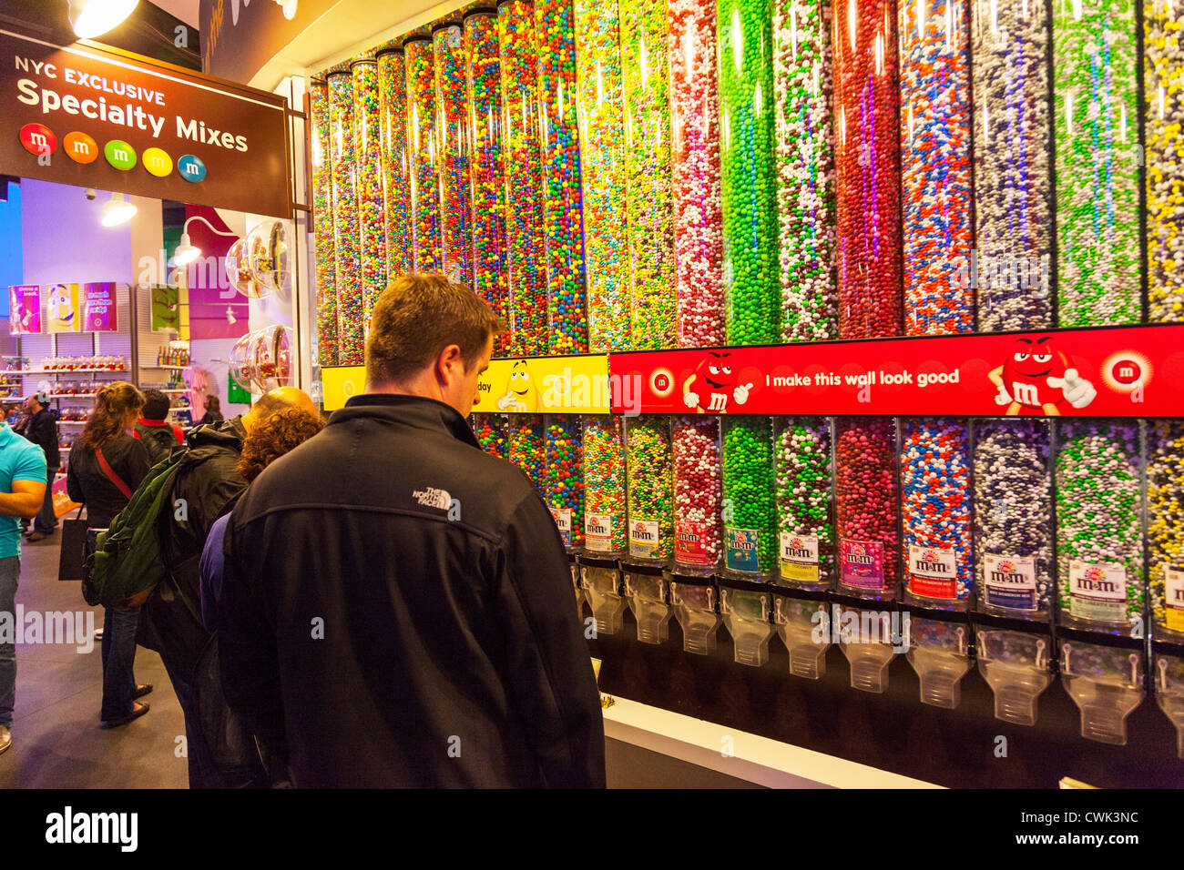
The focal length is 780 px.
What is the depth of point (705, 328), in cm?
159.2
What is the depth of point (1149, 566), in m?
1.228
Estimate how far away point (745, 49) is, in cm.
152.7
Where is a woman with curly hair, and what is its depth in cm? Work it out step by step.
Position in the image: (105, 500)
Edges: (107, 386), (121, 724)
Size in the image = sqrt((121 - 107)^2 + (724 - 386)^2) = 338 px
Real size ≈ 165.8 cm
Distance from the camera = focal length * real size / size in the image = 780 * 165.8 / 338 = 382.6 cm
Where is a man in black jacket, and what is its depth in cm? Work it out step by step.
Position in the image: (410, 583)
Edges: (382, 296), (431, 783)
Size in the image = sqrt((431 - 382)^2 + (783 - 296)^2) = 489 px
Real size ≈ 80.4 cm
Distance from the camera = focal length * real size / size in the image = 780 * 80.4 / 489 = 128.2 cm
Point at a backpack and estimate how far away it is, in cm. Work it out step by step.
Position in the image: (133, 541)
Edges: (103, 605), (178, 448)
Size in the image = sqrt((178 - 103)^2 + (605 - 448)^2) = 174 px
Real size ≈ 54.3 cm
Distance from the camera = focal length * real size / size in the image = 780 * 54.3 / 174 = 243.4 cm
